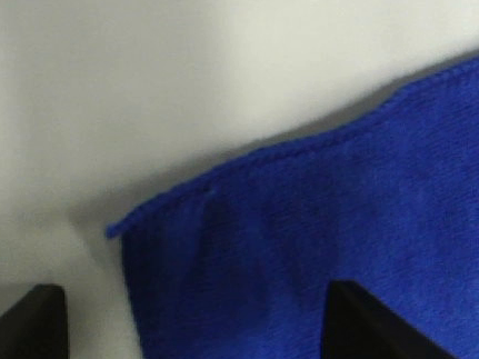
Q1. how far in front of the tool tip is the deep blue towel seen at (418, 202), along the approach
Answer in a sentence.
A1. The deep blue towel is 0.8in ahead.

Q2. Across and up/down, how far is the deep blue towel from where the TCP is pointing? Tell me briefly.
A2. 2.2in right and 0.8in up, roughly.

